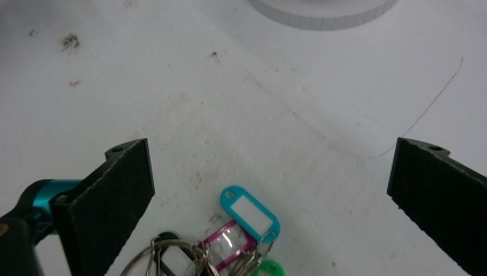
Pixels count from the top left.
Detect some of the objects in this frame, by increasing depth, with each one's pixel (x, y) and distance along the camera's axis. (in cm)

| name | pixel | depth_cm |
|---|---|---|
| metal key ring | [199, 253] | 16.7 |
| pink key tag | [225, 245] | 16.9 |
| blue key tag | [261, 223] | 17.1 |

